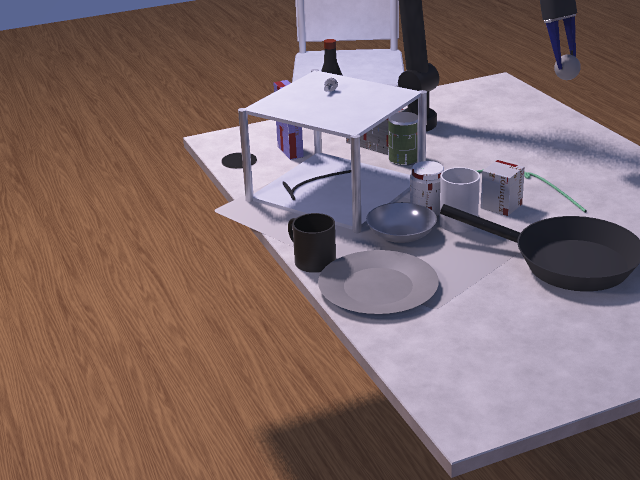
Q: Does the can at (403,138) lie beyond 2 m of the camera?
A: yes
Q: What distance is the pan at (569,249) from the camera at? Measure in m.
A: 2.0
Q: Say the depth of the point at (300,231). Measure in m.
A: 1.9
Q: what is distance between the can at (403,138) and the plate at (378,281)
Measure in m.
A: 0.5
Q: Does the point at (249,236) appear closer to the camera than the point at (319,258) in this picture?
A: no
